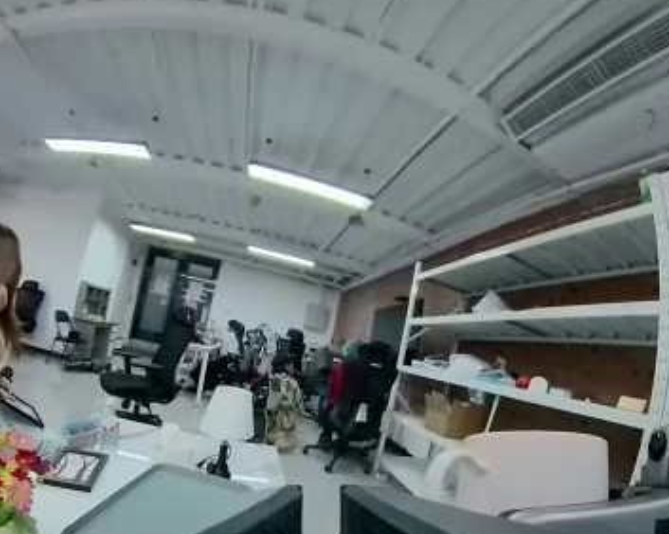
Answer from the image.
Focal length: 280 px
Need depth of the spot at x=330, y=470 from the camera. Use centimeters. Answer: approx. 195.1 centimeters
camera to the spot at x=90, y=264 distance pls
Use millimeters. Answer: approx. 3928 millimeters
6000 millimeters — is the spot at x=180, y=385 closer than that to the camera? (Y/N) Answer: Y
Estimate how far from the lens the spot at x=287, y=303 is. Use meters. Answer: approx. 5.505 meters
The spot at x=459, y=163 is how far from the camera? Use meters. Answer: approx. 2.623 meters
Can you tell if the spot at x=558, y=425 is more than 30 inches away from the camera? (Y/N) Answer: Y
